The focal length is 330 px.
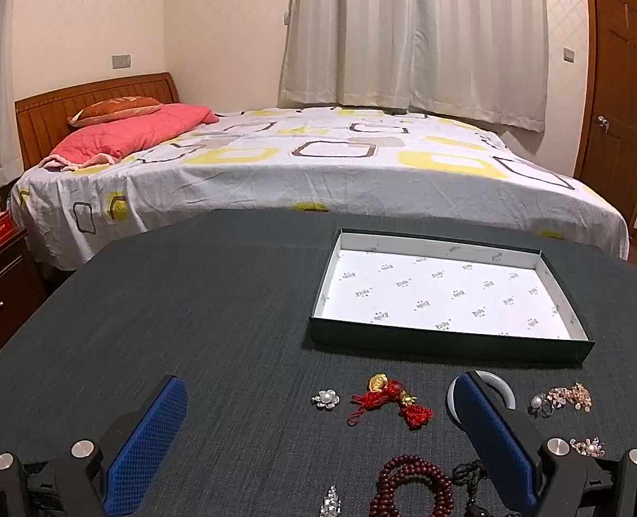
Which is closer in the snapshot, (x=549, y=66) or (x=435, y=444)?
(x=435, y=444)

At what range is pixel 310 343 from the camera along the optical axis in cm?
34.3

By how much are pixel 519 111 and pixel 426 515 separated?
218.3 cm

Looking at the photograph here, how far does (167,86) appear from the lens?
1935mm

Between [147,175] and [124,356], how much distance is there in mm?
626

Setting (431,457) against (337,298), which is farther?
(337,298)

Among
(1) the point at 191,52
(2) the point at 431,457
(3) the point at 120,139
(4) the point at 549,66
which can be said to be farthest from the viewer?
(1) the point at 191,52

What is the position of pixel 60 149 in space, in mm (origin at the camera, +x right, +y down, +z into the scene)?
(-1062, -478, 1014)

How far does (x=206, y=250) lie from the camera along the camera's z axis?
1.764 feet

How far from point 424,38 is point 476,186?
4.925ft

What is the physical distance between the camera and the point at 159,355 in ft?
1.064

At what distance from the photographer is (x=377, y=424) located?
25.3cm

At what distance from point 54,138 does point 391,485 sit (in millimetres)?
1723

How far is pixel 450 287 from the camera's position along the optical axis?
421 mm

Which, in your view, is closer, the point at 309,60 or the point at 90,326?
the point at 90,326

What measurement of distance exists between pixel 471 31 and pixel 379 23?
547 millimetres

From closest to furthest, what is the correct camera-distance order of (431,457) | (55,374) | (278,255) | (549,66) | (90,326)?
(431,457), (55,374), (90,326), (278,255), (549,66)

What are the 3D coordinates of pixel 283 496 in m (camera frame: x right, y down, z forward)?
(-0.026, 0.175, 0.198)

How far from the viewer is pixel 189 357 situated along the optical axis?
1.066 feet

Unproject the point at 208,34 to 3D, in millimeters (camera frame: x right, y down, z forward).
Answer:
(-738, -1547, 1794)

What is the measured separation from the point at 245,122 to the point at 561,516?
1705 mm

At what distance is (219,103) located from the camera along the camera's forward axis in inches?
80.58

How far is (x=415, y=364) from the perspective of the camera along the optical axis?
0.310 m
